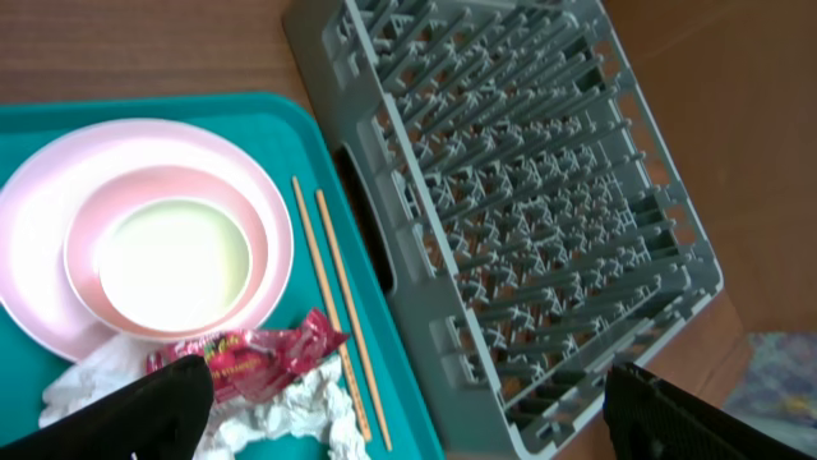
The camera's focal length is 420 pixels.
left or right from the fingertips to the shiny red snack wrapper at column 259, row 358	left
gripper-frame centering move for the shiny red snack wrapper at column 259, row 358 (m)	left 0.11 / down 0.14
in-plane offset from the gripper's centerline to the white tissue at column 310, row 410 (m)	left 0.07 / down 0.19
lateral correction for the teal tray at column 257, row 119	left
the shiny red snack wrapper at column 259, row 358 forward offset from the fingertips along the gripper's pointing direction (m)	0.16
